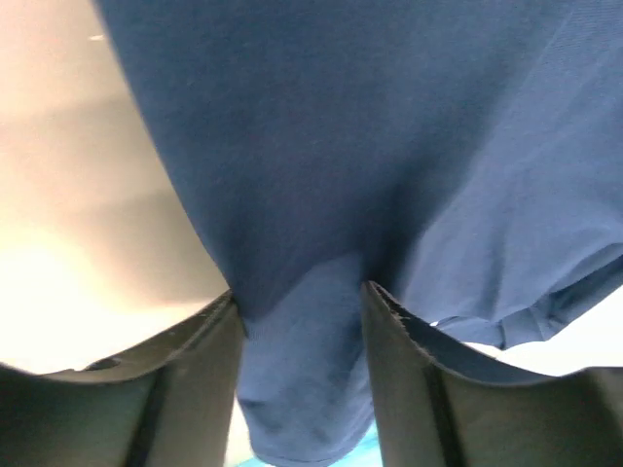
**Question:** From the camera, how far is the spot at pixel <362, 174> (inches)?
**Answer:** Maybe 4.5 in.

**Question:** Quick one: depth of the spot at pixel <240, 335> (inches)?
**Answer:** Roughly 5.2 in from the viewpoint.

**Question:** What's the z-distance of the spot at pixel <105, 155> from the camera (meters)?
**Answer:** Roughly 0.089 m.

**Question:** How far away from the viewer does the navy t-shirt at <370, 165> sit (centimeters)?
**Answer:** Looks like 11.4 cm.

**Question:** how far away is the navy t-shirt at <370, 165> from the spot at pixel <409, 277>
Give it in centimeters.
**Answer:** approx 5.9 cm

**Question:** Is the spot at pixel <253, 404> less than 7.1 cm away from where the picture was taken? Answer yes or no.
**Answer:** no

